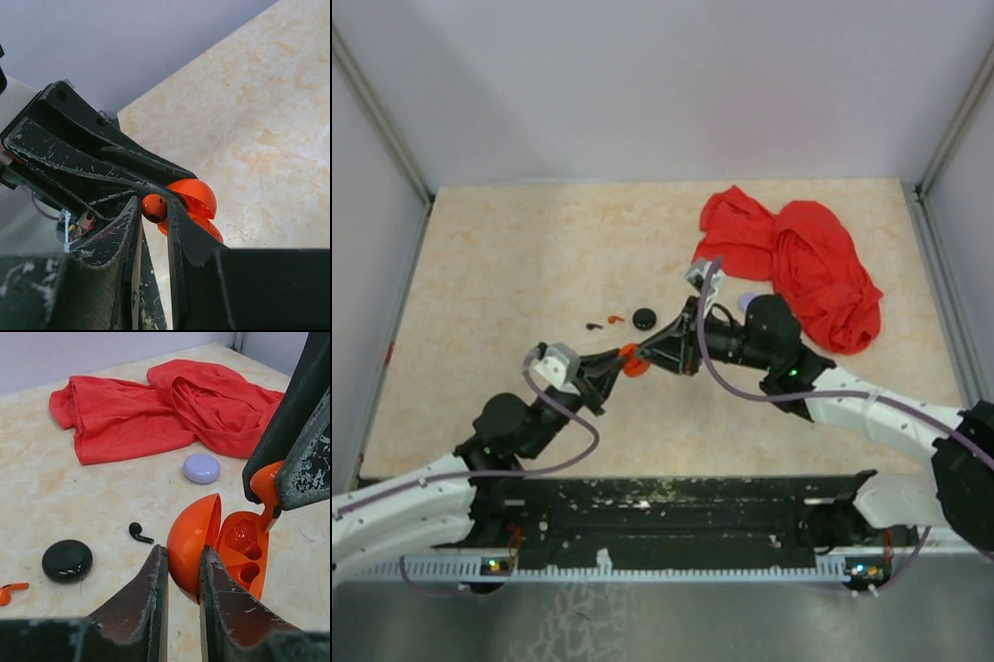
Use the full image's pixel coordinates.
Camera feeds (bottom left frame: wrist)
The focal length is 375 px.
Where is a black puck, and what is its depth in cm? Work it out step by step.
Position in the image: (66, 559)
Opposite edges: (42, 561), (92, 561)
Apparent span = 92 - 42 = 50 px
Actual span: about 4.7 cm
Depth = focal length * actual span / apparent span = 375 * 4.7 / 50 = 35.2 cm
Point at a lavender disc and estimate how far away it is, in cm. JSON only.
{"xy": [201, 467], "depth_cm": 49.0}
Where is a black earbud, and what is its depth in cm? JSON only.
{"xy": [139, 532], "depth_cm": 41.6}
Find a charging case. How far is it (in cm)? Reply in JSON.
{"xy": [241, 556], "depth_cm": 15.2}
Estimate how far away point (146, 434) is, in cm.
55.4
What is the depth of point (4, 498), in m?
0.45
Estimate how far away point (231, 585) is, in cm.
10.5
